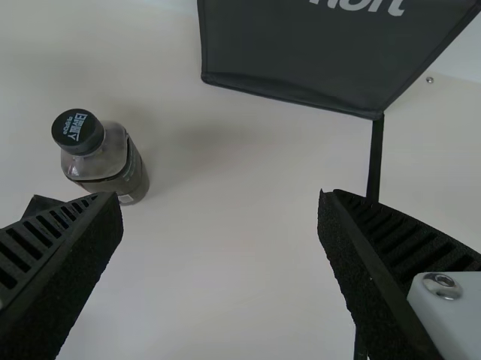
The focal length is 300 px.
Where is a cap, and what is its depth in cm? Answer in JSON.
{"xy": [77, 131], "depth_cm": 25.4}
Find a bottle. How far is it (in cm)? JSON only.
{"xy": [101, 159], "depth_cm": 28.3}
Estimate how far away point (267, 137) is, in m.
0.452
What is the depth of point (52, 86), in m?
0.453
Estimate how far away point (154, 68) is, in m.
0.478
